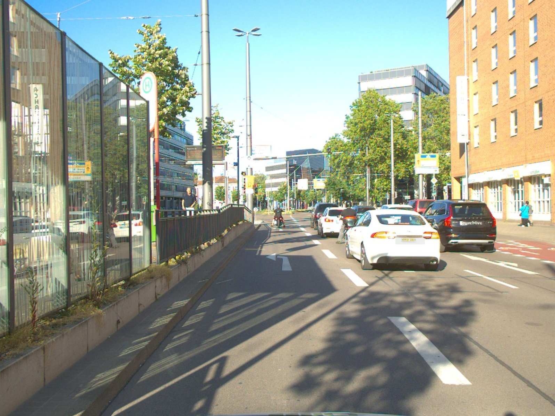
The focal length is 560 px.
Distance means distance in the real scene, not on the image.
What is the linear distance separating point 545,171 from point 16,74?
36.6 m

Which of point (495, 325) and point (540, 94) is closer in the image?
point (495, 325)

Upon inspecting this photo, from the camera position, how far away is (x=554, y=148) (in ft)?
115

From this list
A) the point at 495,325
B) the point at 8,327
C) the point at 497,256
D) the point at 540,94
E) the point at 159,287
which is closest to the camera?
the point at 8,327

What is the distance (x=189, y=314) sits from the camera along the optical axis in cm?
792

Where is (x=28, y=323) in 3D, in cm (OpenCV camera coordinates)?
(-203, 90, 459)

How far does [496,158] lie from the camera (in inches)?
1749

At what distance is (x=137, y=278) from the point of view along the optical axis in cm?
773

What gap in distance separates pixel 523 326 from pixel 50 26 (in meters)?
6.54

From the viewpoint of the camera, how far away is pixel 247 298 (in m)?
9.62

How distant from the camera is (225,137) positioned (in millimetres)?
28554

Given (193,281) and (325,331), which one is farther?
(193,281)

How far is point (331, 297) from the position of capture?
31.5 ft

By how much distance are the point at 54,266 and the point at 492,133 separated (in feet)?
148

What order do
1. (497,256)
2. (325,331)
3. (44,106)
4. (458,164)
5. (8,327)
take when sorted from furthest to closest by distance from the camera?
(458,164), (497,256), (325,331), (44,106), (8,327)

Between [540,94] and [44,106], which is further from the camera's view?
[540,94]

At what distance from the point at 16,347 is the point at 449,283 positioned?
905 cm

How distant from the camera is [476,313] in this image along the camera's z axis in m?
8.19

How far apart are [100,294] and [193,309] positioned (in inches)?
90.1

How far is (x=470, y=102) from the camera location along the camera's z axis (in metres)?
49.9

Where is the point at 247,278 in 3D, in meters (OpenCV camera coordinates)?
(-0.65, 1.44, 12.11)

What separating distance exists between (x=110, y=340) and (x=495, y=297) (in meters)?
6.76

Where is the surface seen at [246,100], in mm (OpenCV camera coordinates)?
(-2433, -7953, 43289)
